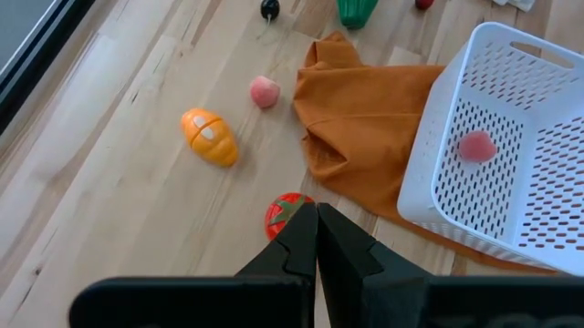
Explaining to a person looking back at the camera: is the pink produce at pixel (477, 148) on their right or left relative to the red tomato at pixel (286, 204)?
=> Left.
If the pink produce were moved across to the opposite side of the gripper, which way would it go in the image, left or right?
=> Left.
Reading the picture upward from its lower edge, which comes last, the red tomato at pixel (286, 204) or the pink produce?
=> The pink produce.
